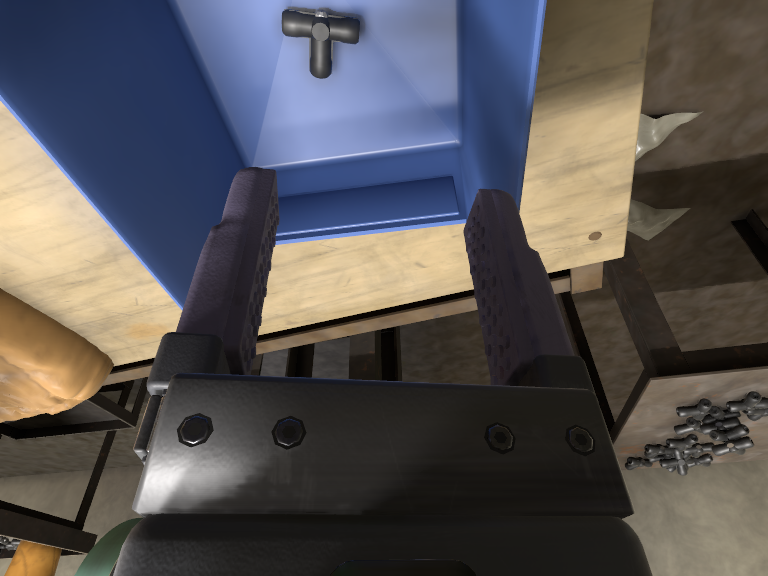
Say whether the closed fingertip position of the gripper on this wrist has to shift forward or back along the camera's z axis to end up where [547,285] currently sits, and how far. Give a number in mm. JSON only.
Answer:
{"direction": "back", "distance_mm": 24}

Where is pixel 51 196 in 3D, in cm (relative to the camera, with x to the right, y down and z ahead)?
(-23.0, -6.3, 31.2)

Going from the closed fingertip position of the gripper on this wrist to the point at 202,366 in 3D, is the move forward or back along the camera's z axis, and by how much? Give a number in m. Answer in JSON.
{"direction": "back", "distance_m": 0.051}

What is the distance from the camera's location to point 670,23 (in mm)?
607

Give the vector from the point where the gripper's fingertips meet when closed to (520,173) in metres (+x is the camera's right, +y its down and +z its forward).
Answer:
(0.047, -0.014, 0.022)

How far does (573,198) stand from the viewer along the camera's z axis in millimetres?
323

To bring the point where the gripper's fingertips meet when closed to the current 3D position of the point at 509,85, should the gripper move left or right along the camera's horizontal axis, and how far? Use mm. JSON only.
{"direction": "right", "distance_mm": 42}

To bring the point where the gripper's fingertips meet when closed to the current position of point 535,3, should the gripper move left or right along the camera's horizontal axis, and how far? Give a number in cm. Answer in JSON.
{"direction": "right", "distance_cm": 3.9}

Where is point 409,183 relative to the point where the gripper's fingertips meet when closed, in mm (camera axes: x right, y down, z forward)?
(17, -37, 137)

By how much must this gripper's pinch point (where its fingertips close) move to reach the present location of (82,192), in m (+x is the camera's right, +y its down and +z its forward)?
(-0.100, -0.008, 0.025)

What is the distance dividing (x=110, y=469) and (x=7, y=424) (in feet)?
3.768

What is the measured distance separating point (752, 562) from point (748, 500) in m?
0.191

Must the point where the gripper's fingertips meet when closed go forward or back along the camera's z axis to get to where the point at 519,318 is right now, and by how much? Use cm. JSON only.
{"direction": "back", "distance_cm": 3.1}

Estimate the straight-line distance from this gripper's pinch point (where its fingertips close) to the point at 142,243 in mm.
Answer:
108

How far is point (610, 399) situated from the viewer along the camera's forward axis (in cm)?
157.7

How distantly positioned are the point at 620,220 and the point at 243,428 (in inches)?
13.69

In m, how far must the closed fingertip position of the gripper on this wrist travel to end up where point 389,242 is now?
0.227

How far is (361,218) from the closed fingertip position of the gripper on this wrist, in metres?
0.125

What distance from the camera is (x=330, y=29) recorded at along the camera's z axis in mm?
217

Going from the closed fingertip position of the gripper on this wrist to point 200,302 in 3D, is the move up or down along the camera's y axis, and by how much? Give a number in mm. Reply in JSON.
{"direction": "down", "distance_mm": 27}
